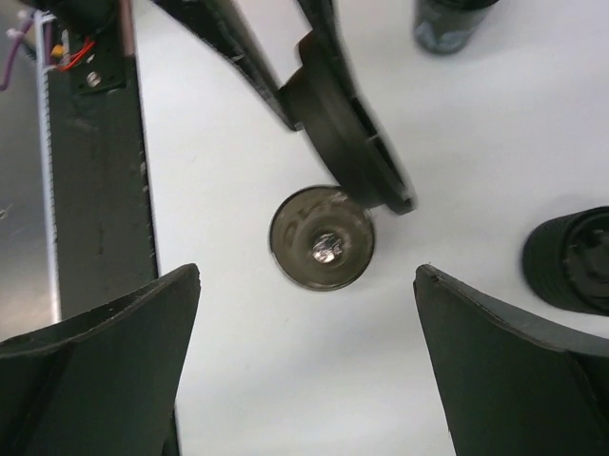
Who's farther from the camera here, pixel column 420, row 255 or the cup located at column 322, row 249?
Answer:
Pixel column 420, row 255 lies farther out.
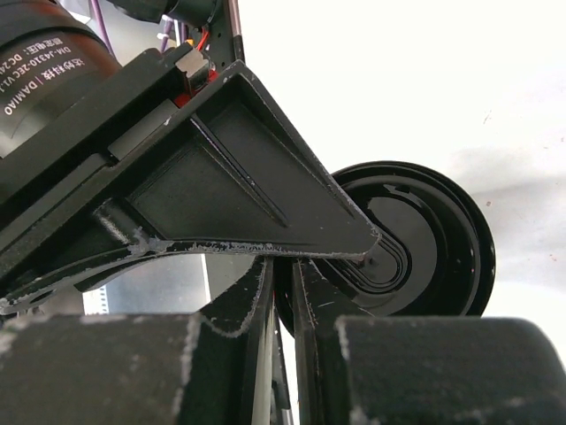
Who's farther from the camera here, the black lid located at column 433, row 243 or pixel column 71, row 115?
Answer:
The black lid located at column 433, row 243 lies farther out.
